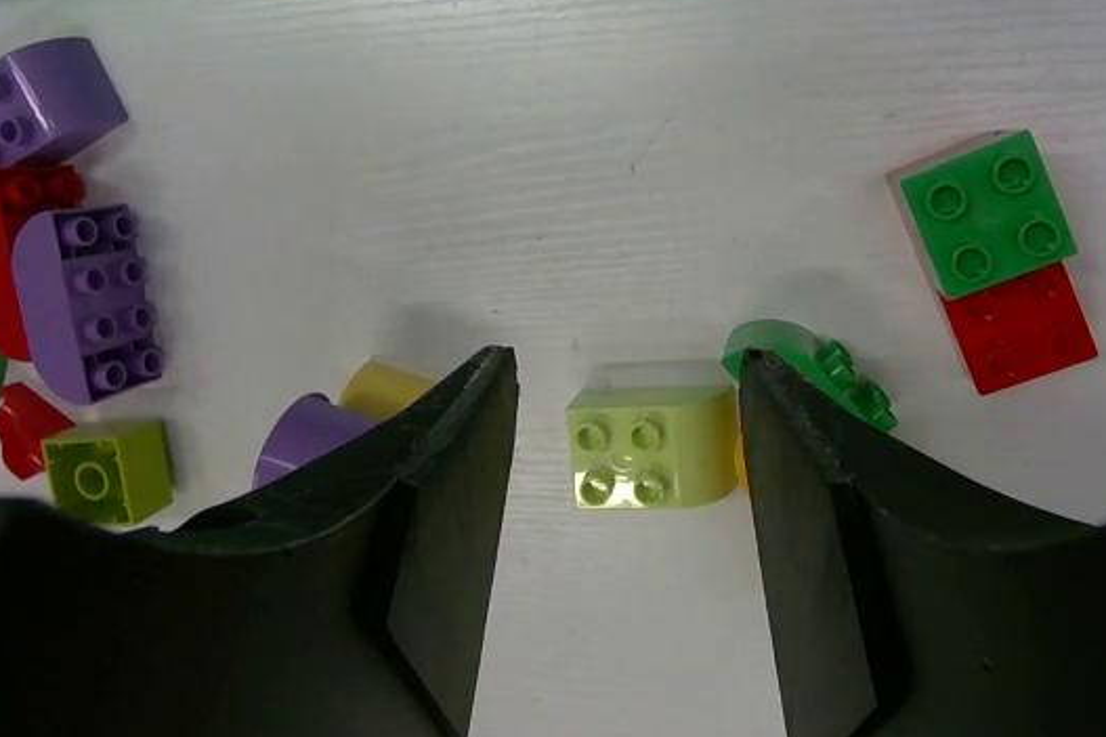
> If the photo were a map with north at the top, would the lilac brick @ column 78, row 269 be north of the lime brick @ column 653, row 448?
Yes
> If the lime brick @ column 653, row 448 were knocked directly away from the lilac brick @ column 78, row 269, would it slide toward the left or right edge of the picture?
Right
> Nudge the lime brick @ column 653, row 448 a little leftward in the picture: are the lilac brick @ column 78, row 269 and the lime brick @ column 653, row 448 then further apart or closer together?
Closer together
